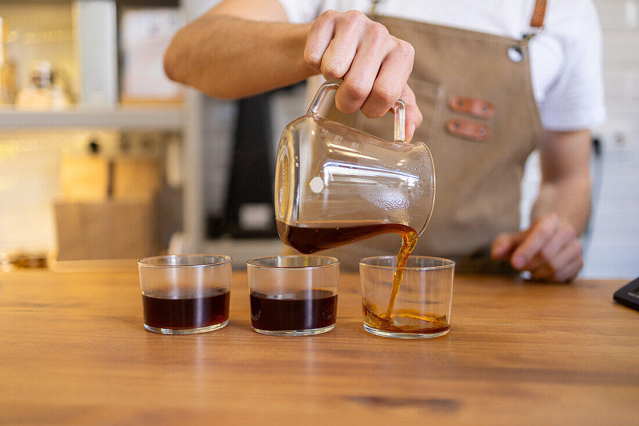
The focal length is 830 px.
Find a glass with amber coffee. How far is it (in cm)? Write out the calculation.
Position in the image: (293, 294)
Edges: (250, 297), (337, 291)
Size in the image = sqrt((337 - 250)^2 + (297 - 291)^2) = 87 px
Actual size ≈ 7.6 cm
Distance from the camera = focal length * actual size / size in the image = 830 * 7.6 / 87 = 72.5 cm
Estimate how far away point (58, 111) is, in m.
1.658
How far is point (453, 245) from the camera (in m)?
1.182
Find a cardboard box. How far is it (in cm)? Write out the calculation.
Position in the image: (106, 229)
Edges: (57, 231), (157, 228)
Size in the image = sqrt((157 - 57)^2 + (231 - 228)^2) = 100 px
Actual size ≈ 19.8 cm
Distance from the camera = focal length * actual size / size in the image = 830 * 19.8 / 100 = 164.3 cm
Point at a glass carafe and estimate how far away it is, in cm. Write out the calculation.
Position in the image: (349, 182)
Edges: (276, 181), (434, 182)
Size in the image = sqrt((434 - 276)^2 + (182 - 181)^2) = 158 px
Actual size ≈ 13.1 cm
Distance from the camera = focal length * actual size / size in the image = 830 * 13.1 / 158 = 68.8 cm
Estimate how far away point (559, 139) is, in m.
1.331
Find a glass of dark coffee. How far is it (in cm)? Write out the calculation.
Position in the image: (185, 293)
Edges: (142, 297), (230, 287)
Size in the image = sqrt((230 - 142)^2 + (297 - 287)^2) = 89 px
Actual size ≈ 7.9 cm
Distance from the camera = focal length * actual size / size in the image = 830 * 7.9 / 89 = 73.7 cm
